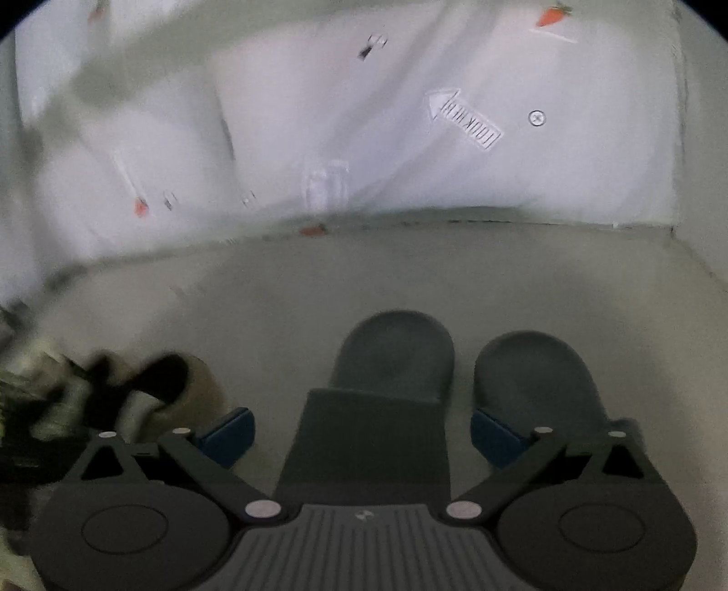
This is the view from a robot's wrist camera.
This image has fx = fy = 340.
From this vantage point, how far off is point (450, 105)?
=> 388 millimeters
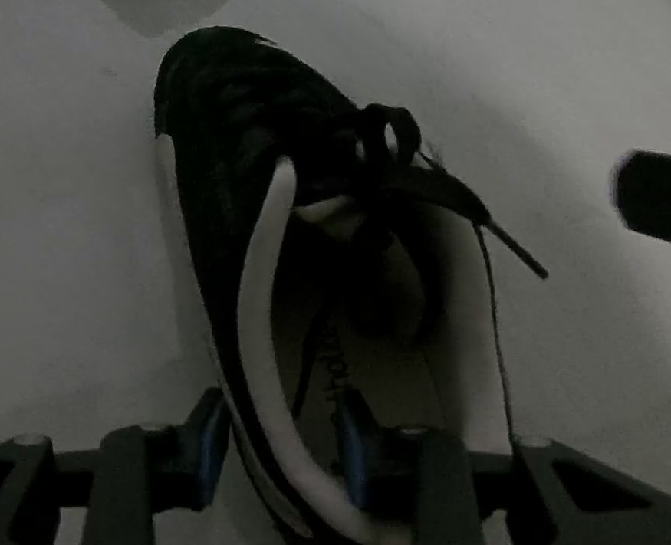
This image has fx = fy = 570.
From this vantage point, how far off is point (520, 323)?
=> 249 millimeters
